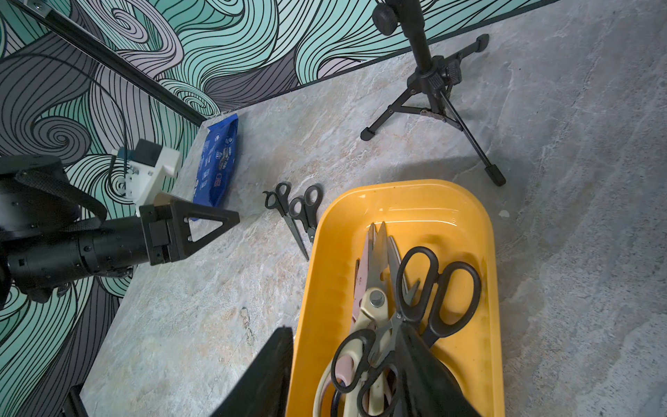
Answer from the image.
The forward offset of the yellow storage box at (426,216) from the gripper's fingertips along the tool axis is 158 mm.
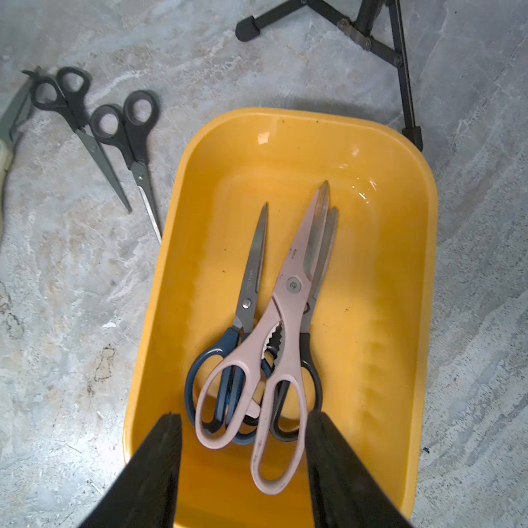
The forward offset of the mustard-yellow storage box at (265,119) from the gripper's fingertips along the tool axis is 157 mm.
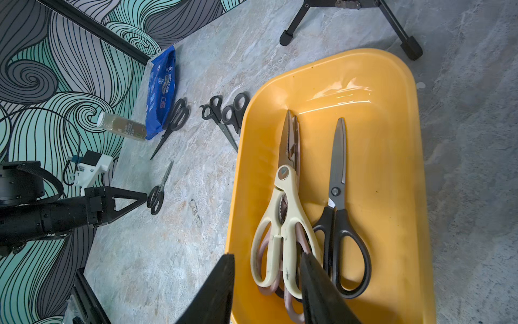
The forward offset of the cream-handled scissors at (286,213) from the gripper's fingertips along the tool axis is 92 mm.
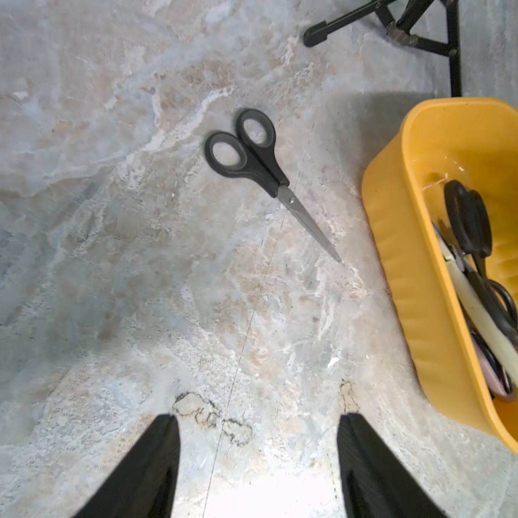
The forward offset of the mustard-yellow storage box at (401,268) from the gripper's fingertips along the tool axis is 135 mm.
